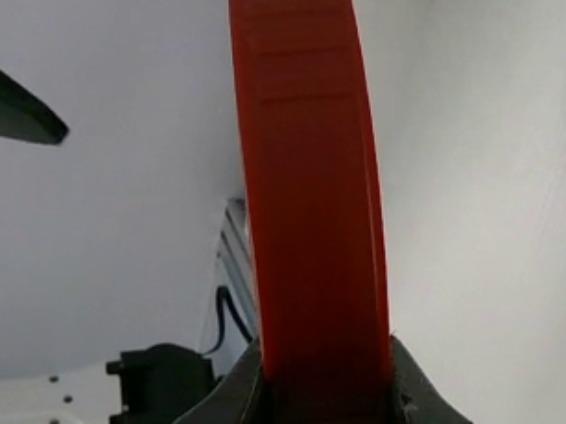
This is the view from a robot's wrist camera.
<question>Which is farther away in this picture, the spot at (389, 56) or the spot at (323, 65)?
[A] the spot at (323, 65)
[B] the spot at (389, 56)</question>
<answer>[B] the spot at (389, 56)</answer>
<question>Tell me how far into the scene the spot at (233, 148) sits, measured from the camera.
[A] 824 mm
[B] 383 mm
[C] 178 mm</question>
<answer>[A] 824 mm</answer>
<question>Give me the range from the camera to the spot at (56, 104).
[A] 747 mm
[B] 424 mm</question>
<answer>[A] 747 mm</answer>
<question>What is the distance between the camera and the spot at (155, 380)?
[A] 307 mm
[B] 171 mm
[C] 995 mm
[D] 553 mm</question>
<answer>[D] 553 mm</answer>
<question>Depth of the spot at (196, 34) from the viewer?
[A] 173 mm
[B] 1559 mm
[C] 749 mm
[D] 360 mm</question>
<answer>[C] 749 mm</answer>
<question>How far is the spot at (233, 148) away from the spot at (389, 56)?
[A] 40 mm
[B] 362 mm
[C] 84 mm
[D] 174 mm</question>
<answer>[B] 362 mm</answer>
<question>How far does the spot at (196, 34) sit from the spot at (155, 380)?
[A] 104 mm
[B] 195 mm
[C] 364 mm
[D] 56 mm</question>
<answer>[C] 364 mm</answer>
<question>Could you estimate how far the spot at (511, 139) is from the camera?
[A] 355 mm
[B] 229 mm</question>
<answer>[A] 355 mm</answer>
